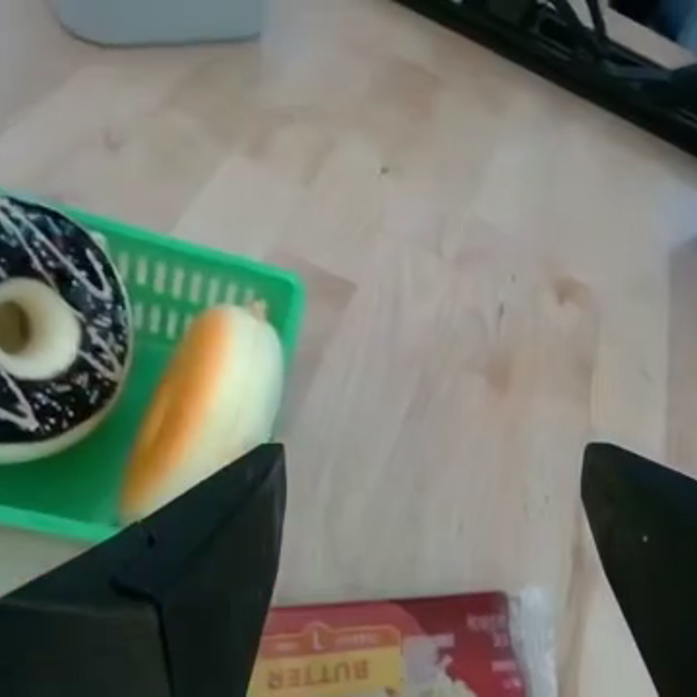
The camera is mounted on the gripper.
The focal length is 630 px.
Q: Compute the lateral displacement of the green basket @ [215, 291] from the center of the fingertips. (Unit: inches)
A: left 2.9
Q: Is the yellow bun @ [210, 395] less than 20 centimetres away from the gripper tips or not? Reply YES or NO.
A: YES.
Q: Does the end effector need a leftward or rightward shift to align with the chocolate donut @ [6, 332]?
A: left
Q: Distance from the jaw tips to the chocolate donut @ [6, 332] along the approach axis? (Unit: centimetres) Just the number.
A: 8.1
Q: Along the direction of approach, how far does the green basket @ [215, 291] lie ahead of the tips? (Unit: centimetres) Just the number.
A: 14.3
